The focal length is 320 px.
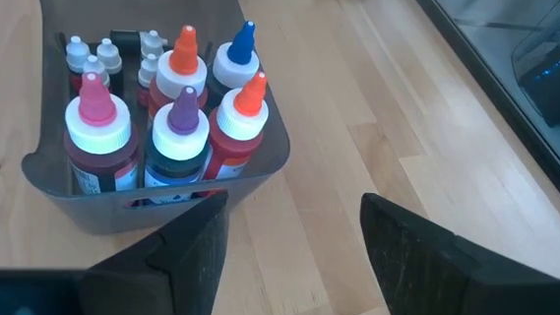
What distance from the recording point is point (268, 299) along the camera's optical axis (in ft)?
0.746

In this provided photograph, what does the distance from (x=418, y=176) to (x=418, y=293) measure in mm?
300

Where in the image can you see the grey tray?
(267, 159)

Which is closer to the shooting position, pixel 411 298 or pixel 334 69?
pixel 411 298

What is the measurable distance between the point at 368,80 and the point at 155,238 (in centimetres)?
38.8

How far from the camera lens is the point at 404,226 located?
3.19 inches

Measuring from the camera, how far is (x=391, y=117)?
0.391 m

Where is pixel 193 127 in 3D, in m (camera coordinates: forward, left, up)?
(0.156, 0.042, 0.015)

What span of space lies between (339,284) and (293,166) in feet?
0.351

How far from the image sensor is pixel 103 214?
0.549 feet

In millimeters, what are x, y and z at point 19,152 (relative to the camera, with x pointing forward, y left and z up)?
(216, 183, 4)

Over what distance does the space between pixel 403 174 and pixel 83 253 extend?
0.974 feet

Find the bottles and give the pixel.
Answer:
(159, 100)

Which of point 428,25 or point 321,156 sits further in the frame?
point 428,25

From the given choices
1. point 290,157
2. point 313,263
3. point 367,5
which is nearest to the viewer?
point 313,263

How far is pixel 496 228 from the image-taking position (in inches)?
13.81

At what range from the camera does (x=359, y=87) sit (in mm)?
400

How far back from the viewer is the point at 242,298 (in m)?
0.222

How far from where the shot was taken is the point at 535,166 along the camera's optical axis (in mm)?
448
